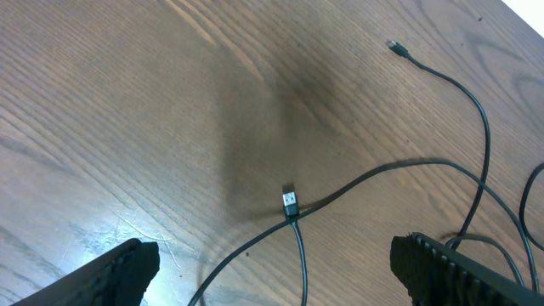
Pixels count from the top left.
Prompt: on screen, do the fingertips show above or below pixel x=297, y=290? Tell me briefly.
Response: In the photo, the fingertips are above pixel x=297, y=290.

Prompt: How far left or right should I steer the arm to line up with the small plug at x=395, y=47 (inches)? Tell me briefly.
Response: Something like 6.1 inches right.

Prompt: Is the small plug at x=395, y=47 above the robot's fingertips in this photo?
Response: Yes.

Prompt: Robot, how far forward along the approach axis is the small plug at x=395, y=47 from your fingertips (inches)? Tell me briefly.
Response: Looks like 12.0 inches.

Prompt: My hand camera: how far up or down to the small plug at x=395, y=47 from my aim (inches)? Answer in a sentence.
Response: Go 1.6 inches up.

